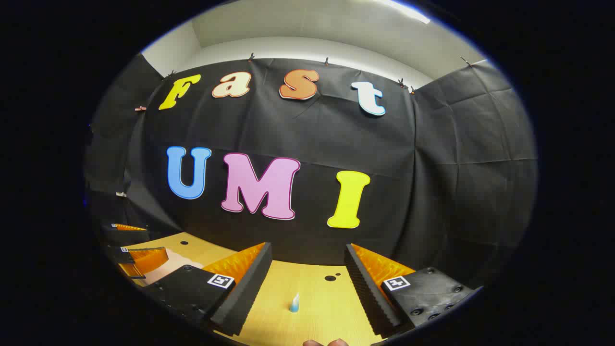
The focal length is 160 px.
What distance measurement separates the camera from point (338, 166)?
68.1 centimetres

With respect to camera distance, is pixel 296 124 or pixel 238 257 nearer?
pixel 238 257

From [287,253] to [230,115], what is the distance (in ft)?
2.801

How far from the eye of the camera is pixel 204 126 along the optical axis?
25.34 inches

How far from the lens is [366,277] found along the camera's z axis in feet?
0.254

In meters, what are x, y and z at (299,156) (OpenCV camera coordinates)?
(-0.037, -0.103, 0.673)

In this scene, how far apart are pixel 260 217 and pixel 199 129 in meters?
0.620

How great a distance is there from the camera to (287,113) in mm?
675

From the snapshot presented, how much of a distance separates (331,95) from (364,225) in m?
0.753

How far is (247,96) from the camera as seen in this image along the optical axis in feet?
2.158

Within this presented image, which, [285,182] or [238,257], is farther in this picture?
[285,182]

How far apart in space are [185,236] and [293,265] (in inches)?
28.48

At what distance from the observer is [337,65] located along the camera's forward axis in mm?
716

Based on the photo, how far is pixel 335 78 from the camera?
69.4 cm

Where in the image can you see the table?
(317, 307)

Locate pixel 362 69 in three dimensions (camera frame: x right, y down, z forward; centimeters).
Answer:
(37.2, -84.1, 76.3)

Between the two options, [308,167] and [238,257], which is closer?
[238,257]

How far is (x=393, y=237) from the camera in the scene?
0.693 meters

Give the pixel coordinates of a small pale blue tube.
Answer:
(295, 302)

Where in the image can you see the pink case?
[175,264]
